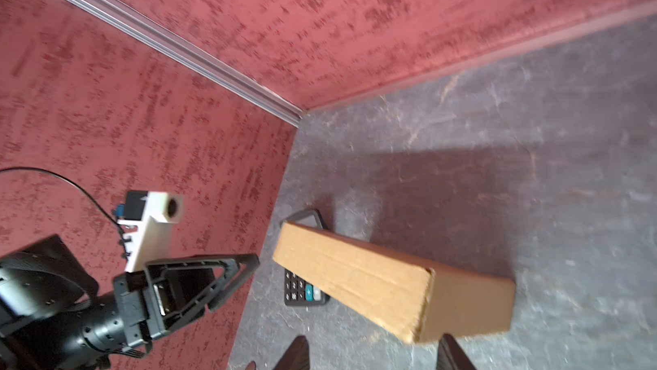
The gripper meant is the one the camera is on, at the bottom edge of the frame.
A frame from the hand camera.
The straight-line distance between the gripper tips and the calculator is 39.5 cm.
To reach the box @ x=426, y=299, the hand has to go right.
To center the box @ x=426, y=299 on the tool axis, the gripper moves 3.6 cm to the right and 3.7 cm down.
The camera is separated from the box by 16.3 cm.
